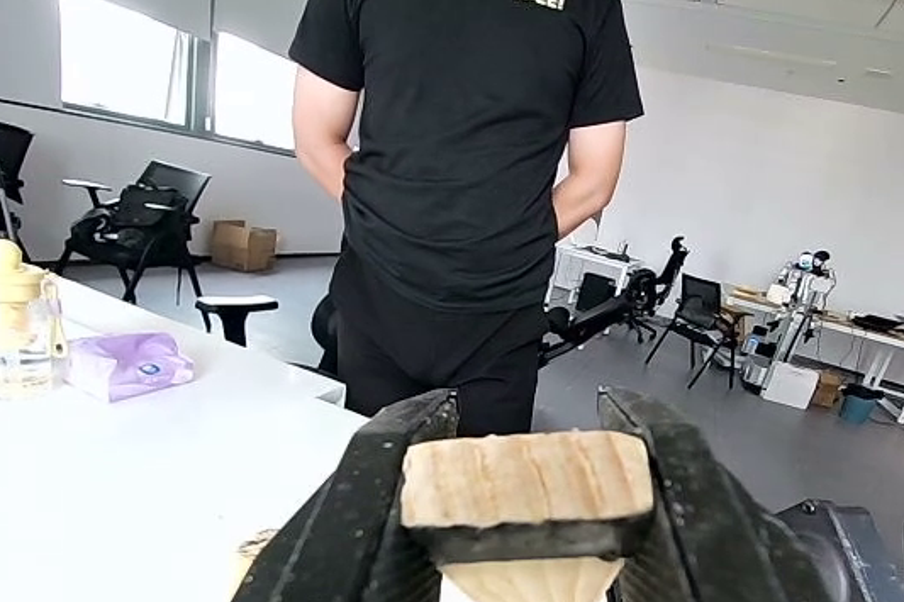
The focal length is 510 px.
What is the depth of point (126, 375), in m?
0.681
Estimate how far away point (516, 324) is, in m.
0.864
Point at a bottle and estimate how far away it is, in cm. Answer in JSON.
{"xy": [12, 306], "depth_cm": 59.7}
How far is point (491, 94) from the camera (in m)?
0.742
